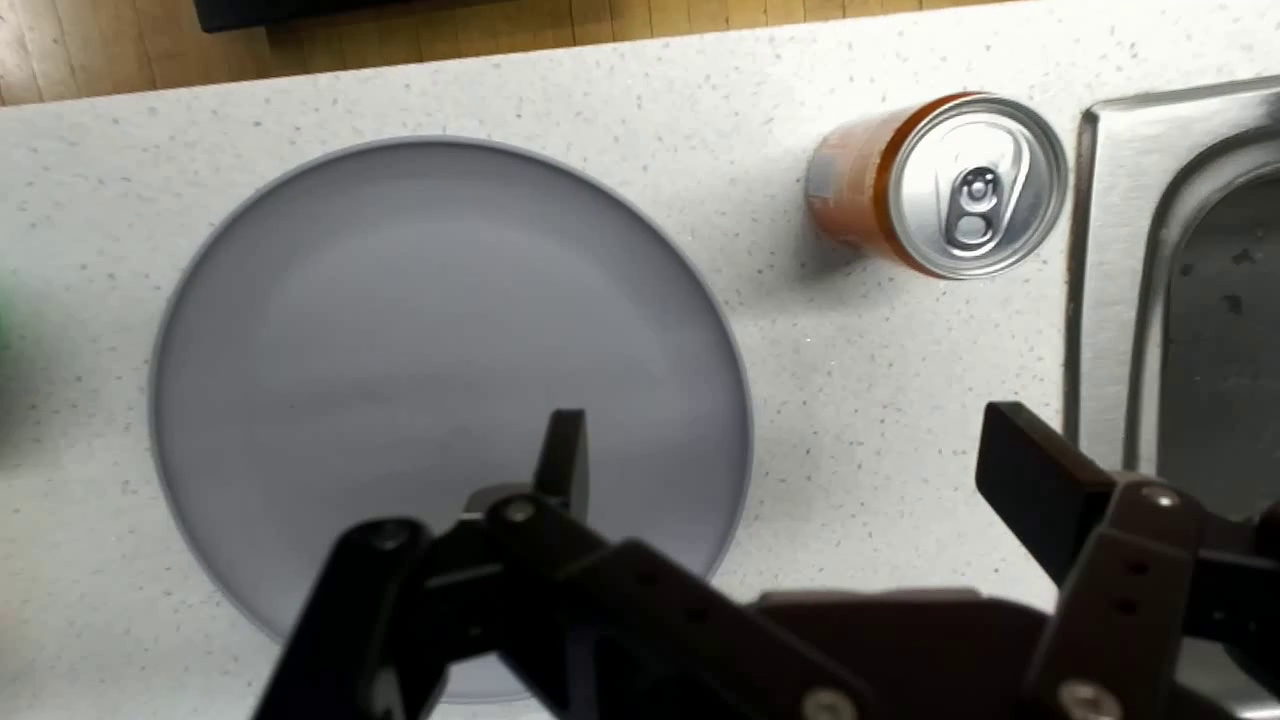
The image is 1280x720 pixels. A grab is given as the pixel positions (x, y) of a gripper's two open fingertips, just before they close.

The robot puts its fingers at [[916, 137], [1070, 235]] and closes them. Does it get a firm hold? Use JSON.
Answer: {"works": false, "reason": "finger_hits_object"}

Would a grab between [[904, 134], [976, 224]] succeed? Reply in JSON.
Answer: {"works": false, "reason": "too_narrow"}

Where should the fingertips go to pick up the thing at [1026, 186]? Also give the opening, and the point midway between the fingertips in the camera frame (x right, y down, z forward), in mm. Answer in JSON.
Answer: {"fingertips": [[921, 298], [948, 68]], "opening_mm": 75, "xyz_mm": [96, -55, 245]}

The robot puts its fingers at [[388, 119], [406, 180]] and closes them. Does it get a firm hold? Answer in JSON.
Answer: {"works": true}

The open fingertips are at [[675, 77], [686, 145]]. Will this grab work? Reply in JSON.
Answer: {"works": false, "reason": "misses"}

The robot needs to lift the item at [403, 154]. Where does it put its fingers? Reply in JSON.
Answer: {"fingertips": [[444, 118], [459, 184]]}

